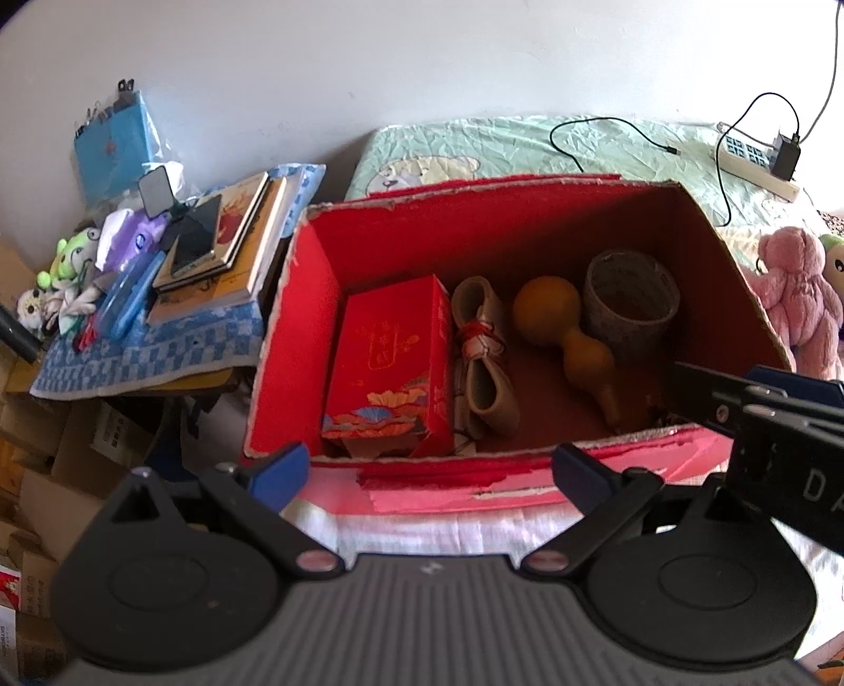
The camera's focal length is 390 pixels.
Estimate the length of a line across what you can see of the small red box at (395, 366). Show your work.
Real span ≈ 8.4 cm
Endpoints: (333, 368), (448, 365)
Span in the image = √((448 - 333)² + (368 - 365)²) = 115 px
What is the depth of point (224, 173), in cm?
64.1
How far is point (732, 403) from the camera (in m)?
0.085
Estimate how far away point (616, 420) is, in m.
0.257
